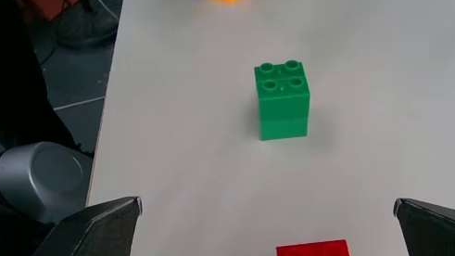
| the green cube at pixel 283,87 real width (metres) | 0.03 |
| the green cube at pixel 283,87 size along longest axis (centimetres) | 4 |
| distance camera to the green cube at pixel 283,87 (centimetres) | 21 |
